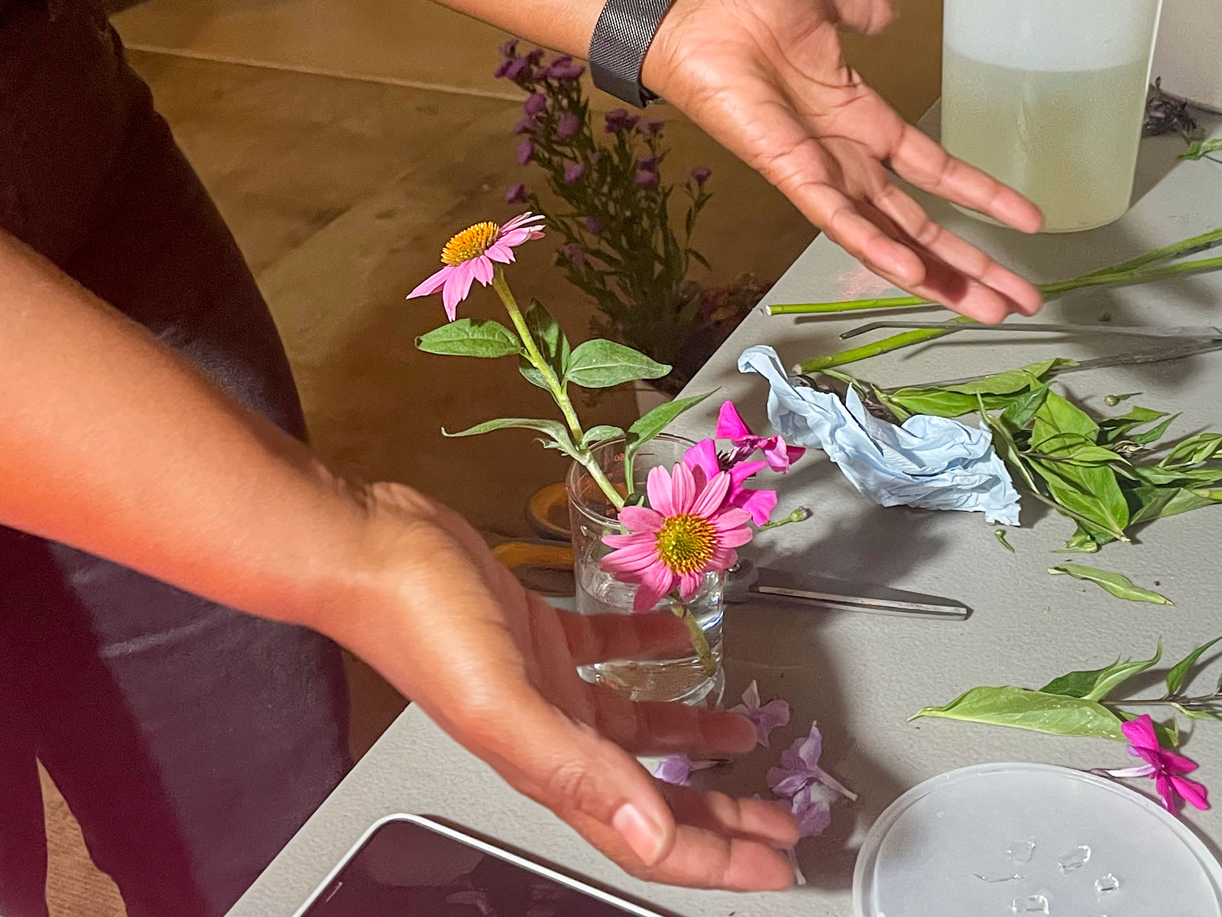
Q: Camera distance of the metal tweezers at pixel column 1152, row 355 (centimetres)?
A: 91 cm
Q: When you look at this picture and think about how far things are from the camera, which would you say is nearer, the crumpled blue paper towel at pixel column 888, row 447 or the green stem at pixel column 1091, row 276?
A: The crumpled blue paper towel
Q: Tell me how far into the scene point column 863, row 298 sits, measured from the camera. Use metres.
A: 0.98 m
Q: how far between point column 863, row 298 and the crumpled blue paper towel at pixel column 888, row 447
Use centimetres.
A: 17 cm
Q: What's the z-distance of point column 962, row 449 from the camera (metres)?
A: 0.82 m
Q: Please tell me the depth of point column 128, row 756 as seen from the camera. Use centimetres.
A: 112 cm
